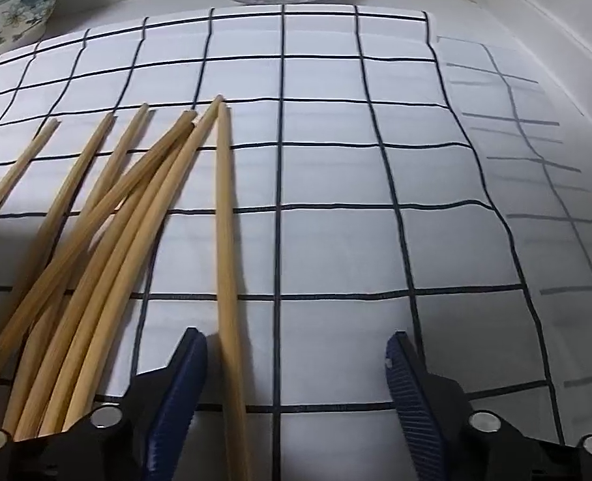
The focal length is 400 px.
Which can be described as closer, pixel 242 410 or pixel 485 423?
pixel 485 423

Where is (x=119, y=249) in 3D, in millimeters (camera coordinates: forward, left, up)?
(143, 67, -3)

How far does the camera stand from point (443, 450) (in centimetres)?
6.8

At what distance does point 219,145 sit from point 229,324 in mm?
90

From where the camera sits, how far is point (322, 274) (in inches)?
5.59

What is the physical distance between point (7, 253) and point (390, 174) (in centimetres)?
17.4

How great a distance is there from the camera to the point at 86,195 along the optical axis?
0.17 metres

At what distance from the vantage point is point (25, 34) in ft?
0.87

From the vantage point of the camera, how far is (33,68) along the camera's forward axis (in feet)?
0.75

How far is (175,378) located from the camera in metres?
0.09

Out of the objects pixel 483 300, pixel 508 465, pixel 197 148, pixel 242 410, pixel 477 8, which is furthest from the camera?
pixel 477 8

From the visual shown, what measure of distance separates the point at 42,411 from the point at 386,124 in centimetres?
19.5

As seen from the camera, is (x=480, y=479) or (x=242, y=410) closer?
(x=480, y=479)

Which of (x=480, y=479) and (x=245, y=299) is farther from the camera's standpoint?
(x=245, y=299)

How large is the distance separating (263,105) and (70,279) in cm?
12.8

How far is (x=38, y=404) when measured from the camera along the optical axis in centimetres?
10.4

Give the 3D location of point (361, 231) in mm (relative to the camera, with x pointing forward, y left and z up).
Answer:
(153, -25, 4)

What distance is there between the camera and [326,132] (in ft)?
0.62

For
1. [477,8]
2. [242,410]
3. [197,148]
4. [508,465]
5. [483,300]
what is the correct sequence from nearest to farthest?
[508,465]
[242,410]
[483,300]
[197,148]
[477,8]

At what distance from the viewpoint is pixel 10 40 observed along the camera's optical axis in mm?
255

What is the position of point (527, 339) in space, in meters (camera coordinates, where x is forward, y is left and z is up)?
(0.125, -0.084, -0.035)

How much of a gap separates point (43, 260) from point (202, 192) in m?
0.07

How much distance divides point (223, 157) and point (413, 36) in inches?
6.13
